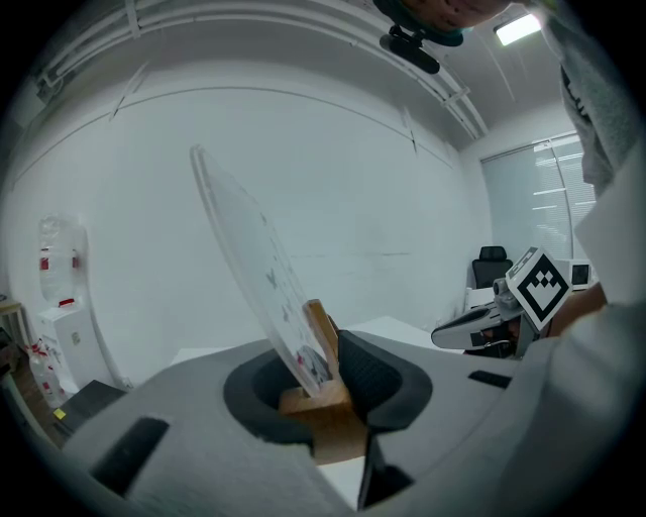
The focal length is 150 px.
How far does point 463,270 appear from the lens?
4.716 ft

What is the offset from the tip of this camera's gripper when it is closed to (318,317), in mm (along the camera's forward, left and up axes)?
(13, 12, 3)

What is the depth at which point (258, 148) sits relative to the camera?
0.637 meters

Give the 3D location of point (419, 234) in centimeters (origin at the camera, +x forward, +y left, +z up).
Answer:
(106.7, -74.7, 18.1)

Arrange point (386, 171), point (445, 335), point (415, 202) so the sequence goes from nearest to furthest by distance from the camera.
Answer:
point (445, 335) < point (386, 171) < point (415, 202)

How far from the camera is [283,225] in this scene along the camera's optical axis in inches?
27.22

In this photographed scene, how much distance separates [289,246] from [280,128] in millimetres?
663

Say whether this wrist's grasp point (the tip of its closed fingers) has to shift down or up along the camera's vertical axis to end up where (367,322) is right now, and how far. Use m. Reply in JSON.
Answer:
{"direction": "down", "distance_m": 0.240}

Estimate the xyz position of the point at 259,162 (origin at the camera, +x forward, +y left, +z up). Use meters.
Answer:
(0.643, 0.311, 0.470)

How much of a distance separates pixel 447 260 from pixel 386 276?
0.891m

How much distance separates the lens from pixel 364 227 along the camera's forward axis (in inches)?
34.05

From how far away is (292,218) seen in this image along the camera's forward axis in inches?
27.88

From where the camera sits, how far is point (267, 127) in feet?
2.124

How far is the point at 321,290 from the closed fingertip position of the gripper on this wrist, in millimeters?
662

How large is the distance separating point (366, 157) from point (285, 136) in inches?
21.00

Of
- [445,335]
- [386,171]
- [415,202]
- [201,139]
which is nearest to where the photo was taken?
[445,335]

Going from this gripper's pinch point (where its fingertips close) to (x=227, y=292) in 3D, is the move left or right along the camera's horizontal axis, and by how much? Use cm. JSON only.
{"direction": "left", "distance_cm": 42.7}

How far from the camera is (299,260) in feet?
2.367

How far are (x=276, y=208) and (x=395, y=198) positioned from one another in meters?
0.800

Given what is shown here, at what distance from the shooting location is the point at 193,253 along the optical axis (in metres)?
0.539

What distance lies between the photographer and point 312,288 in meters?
0.745

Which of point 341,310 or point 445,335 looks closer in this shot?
point 445,335

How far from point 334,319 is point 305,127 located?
1.107m

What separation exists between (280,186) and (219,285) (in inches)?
21.05

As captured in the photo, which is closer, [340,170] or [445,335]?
[445,335]

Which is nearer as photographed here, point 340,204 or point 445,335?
point 445,335

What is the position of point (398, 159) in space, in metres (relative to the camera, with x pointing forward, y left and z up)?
(1.003, -0.586, 0.777)
